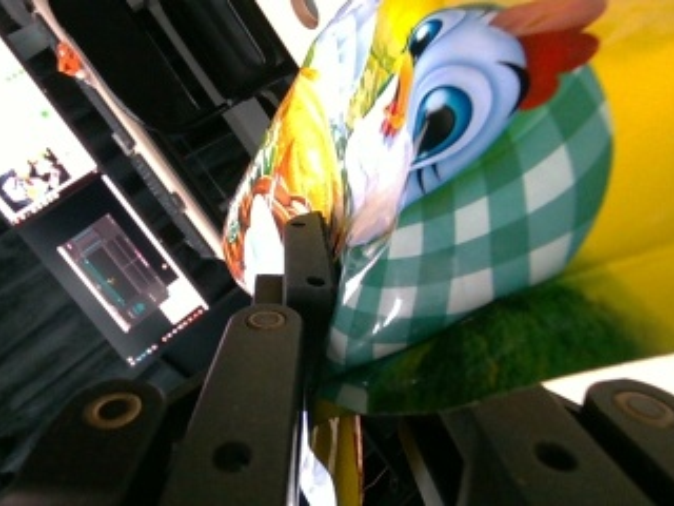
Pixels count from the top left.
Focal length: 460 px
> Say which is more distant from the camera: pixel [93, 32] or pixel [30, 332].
Pixel [30, 332].
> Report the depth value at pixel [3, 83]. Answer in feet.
Around 4.7 ft.
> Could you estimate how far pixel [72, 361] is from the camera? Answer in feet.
Around 6.5 ft.
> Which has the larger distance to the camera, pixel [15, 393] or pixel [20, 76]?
Pixel [15, 393].
